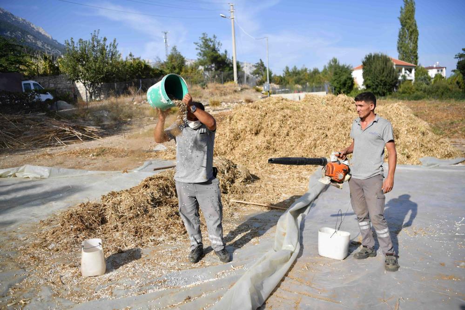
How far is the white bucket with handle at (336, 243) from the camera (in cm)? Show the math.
Opposite edges: (334, 228), (334, 259)
Real size ~ 27.6 cm
Apparent size = 259 - 228 = 31 px
Focal length ~ 340 px
Distance from the camera = focal length * real size / apparent size = 340 * 27.6 / 31 = 302.7 cm
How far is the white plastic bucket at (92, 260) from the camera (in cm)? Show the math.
Opposite edges: (92, 238), (92, 276)
Real size ~ 32.8 cm
Apparent size = 276 - 238 = 38 px
Distance from the camera = focal length * real size / apparent size = 340 * 32.8 / 38 = 293.5 cm
